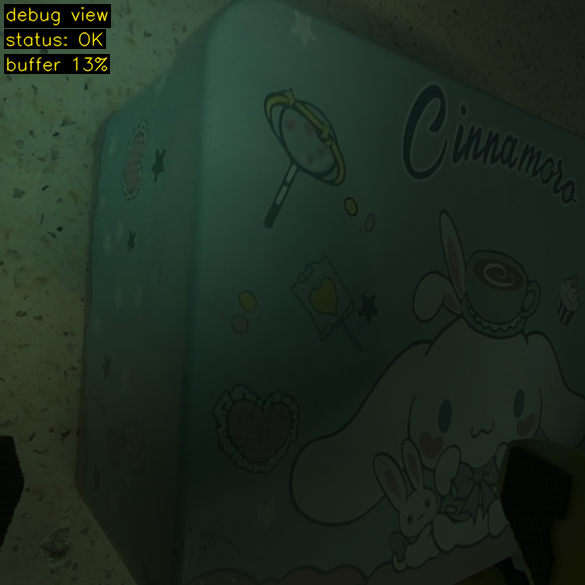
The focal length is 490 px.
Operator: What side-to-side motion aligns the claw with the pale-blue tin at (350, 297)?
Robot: right 19 mm
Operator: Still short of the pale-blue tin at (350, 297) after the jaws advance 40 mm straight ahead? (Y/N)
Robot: N
